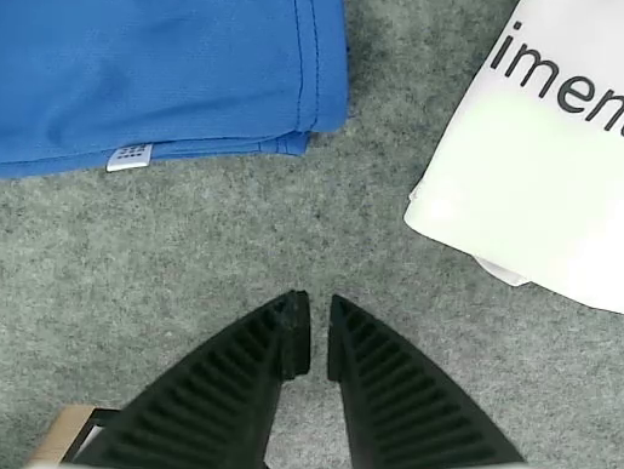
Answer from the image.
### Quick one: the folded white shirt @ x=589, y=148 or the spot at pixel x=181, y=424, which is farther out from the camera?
the folded white shirt @ x=589, y=148

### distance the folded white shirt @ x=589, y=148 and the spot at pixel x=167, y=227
0.17 m

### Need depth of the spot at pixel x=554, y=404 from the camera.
0.27 m

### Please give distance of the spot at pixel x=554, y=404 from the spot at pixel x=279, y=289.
0.15 m

